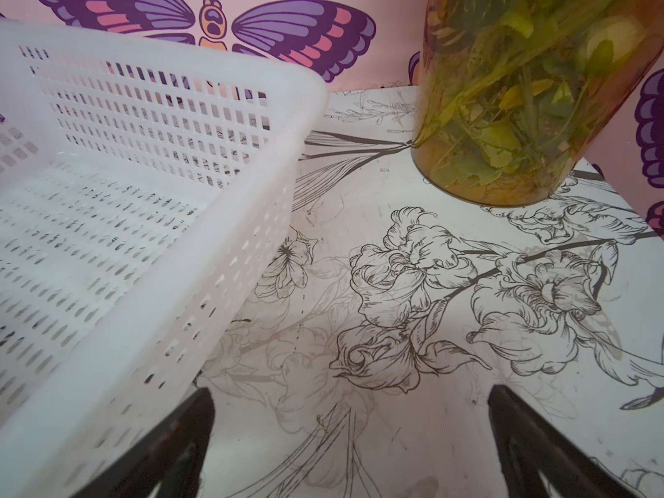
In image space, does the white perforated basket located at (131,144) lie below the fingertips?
no

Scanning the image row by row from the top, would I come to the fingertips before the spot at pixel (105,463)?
yes

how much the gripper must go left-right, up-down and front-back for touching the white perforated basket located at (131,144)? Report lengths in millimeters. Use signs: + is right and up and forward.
(-202, +50, +203)

